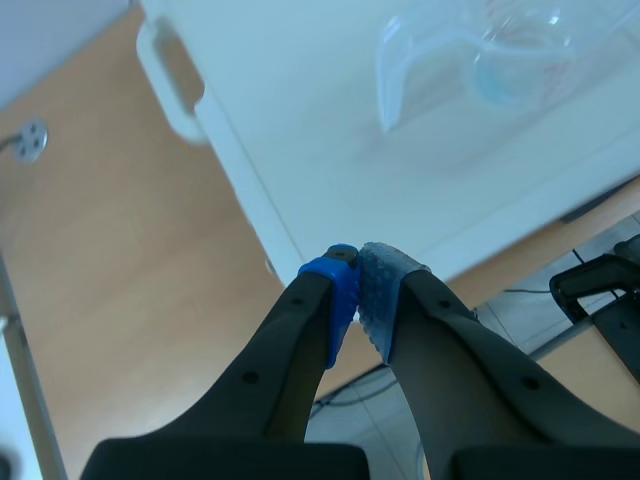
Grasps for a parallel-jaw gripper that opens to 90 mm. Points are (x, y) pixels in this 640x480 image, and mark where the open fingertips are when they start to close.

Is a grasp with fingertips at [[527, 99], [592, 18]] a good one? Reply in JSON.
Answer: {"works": true}

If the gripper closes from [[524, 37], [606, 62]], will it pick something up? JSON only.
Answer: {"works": false, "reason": "slips"}

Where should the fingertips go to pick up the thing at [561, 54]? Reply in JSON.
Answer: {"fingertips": [[528, 55], [584, 69]]}

